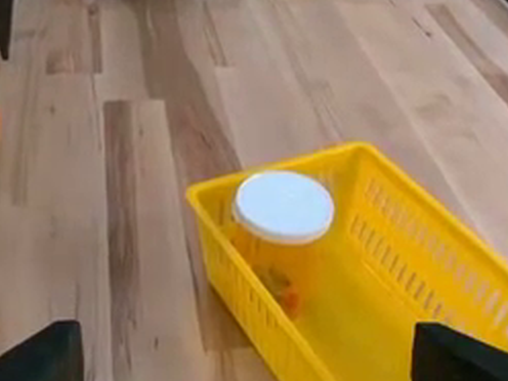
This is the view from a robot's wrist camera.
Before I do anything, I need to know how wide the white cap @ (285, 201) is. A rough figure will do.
44 mm
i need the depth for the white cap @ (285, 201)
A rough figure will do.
304 mm
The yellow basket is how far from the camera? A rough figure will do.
350 mm
